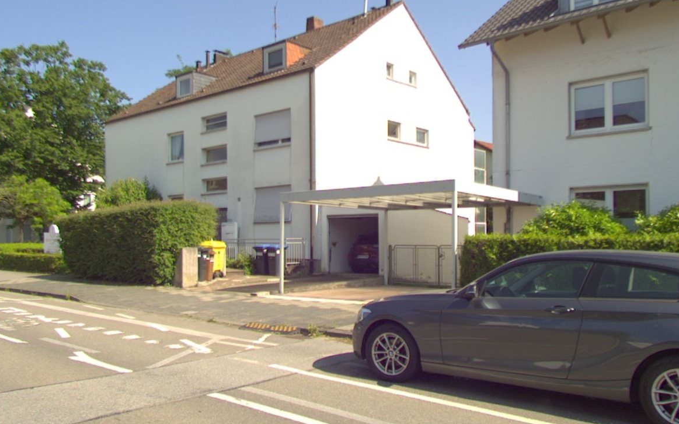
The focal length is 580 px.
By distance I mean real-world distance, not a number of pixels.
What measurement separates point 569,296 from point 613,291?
0.35m

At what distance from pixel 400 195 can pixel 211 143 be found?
38.8 ft

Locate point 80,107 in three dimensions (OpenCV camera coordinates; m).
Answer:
(-19.01, -7.42, 41.99)

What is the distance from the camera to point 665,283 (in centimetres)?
475

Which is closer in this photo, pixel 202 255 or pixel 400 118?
pixel 202 255

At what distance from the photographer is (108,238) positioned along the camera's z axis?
1844 cm

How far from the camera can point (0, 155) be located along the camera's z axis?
3744 cm

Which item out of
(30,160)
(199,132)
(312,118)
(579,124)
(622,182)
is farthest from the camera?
(30,160)

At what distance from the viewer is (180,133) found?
27.8 m

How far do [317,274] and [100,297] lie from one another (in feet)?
22.7

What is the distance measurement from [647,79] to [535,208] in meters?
4.10

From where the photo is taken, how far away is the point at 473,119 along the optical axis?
31.9 m

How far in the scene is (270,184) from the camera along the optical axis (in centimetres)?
2318

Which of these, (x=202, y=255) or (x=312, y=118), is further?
(x=312, y=118)

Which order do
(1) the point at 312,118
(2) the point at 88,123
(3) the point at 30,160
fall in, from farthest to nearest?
(2) the point at 88,123, (3) the point at 30,160, (1) the point at 312,118

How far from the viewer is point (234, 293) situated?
42.8ft

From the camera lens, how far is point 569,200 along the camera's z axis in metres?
13.4

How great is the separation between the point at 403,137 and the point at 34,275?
15848 mm

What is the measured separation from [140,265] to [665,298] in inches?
621

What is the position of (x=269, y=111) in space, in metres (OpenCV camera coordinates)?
(-2.82, -3.94, 23.33)

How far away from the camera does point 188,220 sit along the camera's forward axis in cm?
1751

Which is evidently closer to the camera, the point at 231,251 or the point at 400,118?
the point at 231,251

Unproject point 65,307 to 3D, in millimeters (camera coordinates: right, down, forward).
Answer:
(-5144, 1742, 10672)
